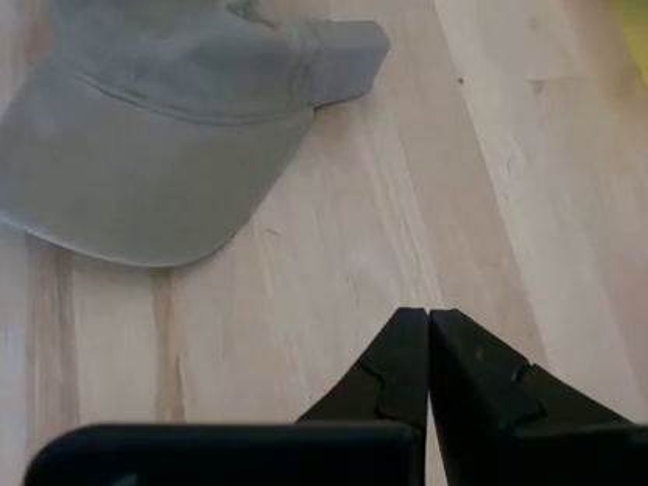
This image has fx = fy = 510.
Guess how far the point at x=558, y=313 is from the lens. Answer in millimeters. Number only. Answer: 271
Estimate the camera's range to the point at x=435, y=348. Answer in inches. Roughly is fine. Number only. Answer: 3
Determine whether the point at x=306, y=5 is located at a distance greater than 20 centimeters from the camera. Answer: Yep.
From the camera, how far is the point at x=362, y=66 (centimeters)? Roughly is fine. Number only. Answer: 29
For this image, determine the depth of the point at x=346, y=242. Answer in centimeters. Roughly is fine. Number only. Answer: 28
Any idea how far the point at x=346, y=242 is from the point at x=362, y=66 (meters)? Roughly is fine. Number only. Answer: 0.10
